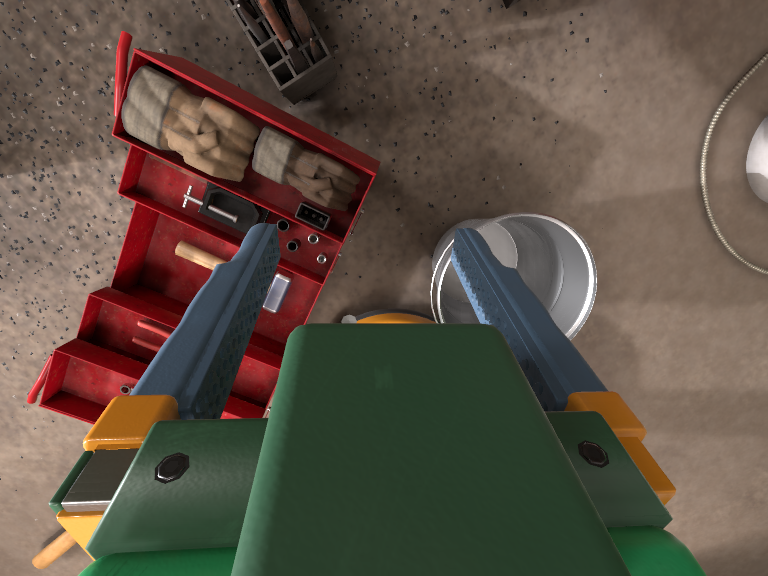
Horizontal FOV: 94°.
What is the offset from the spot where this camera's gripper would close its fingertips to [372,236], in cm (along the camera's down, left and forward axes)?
(-9.9, 1.9, 66.4)

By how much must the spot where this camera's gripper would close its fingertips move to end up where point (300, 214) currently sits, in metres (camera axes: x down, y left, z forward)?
(-0.110, 0.142, 0.471)

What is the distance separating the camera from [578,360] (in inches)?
3.68

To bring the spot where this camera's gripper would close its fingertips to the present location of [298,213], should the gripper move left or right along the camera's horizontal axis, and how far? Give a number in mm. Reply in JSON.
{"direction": "left", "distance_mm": 140}

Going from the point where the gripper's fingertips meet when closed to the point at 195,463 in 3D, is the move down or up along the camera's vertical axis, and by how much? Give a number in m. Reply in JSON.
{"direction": "down", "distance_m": 0.048}

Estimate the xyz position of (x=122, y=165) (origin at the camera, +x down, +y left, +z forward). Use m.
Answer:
(-0.262, 0.559, 0.763)

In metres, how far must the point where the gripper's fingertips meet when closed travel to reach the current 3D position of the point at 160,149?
0.61

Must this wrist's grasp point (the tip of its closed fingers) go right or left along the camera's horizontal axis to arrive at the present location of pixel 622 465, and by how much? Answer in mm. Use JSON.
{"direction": "right", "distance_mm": 47}

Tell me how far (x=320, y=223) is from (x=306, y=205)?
5.4 centimetres

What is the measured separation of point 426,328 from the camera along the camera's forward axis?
2.00 inches

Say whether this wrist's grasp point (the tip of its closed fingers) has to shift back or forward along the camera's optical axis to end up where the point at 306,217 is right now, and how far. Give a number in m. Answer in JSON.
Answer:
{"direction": "forward", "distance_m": 0.472}

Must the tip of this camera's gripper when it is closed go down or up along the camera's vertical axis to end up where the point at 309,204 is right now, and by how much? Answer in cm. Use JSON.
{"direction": "up", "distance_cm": 12.4}

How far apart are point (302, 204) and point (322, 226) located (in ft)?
0.17

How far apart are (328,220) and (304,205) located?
0.05 metres

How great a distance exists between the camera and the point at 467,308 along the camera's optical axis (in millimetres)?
850

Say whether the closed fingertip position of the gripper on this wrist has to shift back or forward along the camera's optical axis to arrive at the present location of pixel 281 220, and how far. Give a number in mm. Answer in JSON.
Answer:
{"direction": "forward", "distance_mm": 497}

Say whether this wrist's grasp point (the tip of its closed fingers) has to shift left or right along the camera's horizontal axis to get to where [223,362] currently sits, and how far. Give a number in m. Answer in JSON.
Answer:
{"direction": "left", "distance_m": 0.035}

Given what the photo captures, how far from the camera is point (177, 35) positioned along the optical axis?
2.294 ft

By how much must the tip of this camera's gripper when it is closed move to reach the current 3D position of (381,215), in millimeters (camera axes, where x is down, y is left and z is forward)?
(-145, -2, 651)

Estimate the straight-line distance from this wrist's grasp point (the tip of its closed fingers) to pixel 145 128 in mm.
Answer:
562
